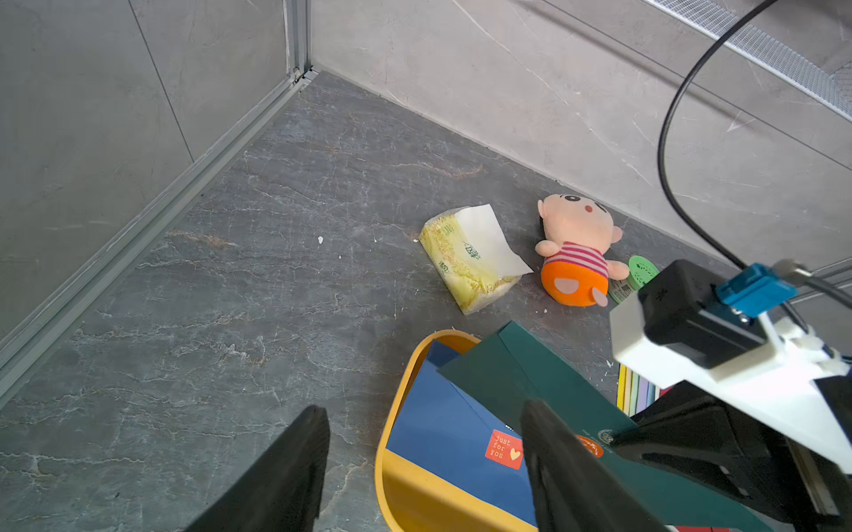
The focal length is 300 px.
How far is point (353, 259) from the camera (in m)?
0.387
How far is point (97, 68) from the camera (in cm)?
28.4
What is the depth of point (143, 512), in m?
0.229
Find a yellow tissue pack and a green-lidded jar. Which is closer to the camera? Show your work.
Yellow tissue pack: at (463, 239), depth ≈ 39.9 cm
Green-lidded jar: at (643, 270), depth ≈ 47.9 cm
Depths: 39.9 < 47.9
Closer: yellow tissue pack
